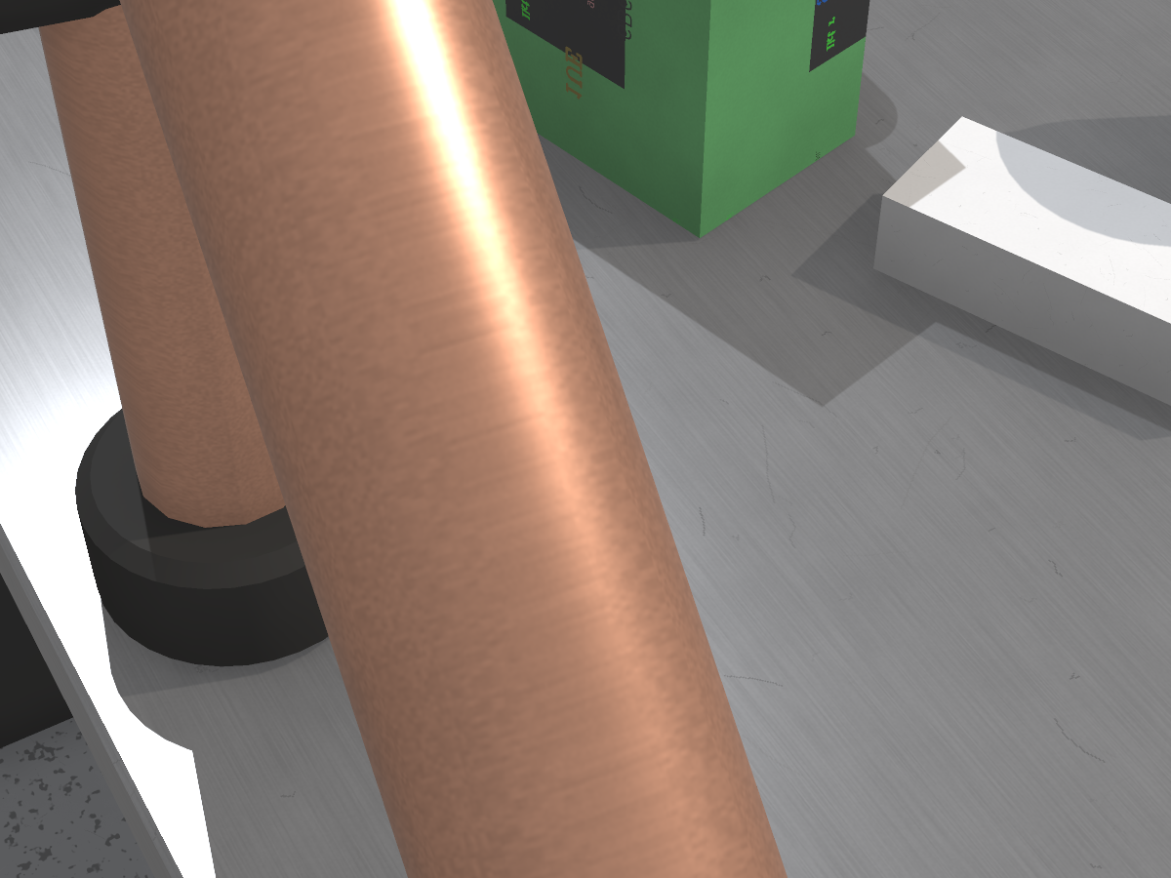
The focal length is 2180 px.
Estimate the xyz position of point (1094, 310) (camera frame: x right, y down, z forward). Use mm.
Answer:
(128, -32, 547)

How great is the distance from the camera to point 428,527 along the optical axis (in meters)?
0.224

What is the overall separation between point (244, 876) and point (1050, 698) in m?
0.181

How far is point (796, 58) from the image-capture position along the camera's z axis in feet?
1.906

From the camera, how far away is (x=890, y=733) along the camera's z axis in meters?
0.480

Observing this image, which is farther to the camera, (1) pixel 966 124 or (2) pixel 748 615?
(1) pixel 966 124

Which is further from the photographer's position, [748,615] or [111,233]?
[748,615]

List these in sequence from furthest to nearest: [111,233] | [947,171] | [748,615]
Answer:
[947,171] > [748,615] > [111,233]

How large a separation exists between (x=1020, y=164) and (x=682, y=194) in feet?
0.296

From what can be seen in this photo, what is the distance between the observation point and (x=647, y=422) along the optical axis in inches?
21.52

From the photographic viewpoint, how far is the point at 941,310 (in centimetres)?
57.5

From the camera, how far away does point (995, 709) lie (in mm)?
485

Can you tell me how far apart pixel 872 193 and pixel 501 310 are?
39.6 centimetres

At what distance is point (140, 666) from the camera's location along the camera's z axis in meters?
0.493

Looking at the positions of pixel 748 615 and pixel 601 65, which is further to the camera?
pixel 601 65

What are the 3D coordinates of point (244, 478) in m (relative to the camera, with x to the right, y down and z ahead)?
(-0.073, 0.008, 0.467)

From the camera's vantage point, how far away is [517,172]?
0.765 ft

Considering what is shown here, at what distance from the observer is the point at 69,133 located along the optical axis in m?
0.407

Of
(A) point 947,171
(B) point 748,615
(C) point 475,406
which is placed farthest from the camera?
(A) point 947,171

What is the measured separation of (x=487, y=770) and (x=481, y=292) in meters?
0.049

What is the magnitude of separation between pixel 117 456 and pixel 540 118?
0.186 m

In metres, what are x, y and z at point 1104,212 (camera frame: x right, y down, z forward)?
(0.134, -0.059, 0.564)
